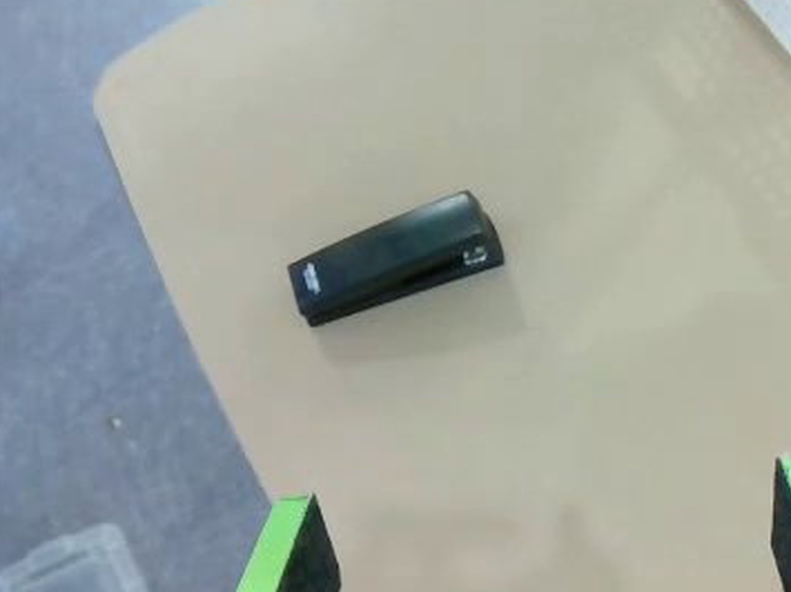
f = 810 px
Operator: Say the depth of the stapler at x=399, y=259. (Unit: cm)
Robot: About 43.0 cm from the camera.
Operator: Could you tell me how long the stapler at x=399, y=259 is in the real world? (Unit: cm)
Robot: It measures roughly 11.5 cm.
